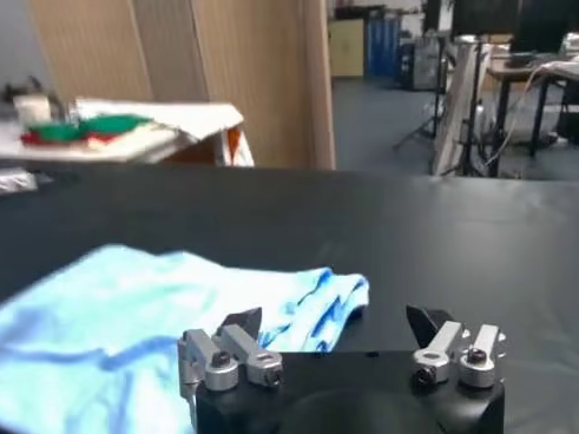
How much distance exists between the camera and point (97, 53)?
2.106m

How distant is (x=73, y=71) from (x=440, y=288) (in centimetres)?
234.6

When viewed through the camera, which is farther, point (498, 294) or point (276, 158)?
point (276, 158)

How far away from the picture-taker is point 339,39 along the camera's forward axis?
20.637ft

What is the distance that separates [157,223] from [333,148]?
1137 millimetres

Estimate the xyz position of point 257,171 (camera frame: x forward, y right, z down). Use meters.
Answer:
(0.658, -0.052, -0.076)

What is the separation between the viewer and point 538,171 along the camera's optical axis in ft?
8.516

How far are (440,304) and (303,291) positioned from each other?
0.117 meters

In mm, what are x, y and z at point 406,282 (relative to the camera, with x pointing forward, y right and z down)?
(354, 109, 61)

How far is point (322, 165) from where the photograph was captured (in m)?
1.787

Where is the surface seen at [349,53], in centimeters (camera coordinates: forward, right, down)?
(635.4, 99.4, -268.2)

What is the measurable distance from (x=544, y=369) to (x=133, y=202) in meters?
0.542

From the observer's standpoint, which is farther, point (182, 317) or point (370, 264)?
point (370, 264)

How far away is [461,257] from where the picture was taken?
1.240 ft

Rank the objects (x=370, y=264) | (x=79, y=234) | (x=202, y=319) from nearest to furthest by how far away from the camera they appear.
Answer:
(x=202, y=319), (x=370, y=264), (x=79, y=234)

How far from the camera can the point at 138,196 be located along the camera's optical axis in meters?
0.612

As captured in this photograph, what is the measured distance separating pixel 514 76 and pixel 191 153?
155.5cm

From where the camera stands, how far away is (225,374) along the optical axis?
14.6 centimetres

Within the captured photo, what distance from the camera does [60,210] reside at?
590 millimetres

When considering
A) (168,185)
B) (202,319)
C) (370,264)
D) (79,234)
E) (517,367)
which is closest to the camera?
(517,367)

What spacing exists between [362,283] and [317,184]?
10.68 inches

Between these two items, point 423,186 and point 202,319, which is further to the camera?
point 423,186

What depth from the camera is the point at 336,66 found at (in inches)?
255.71
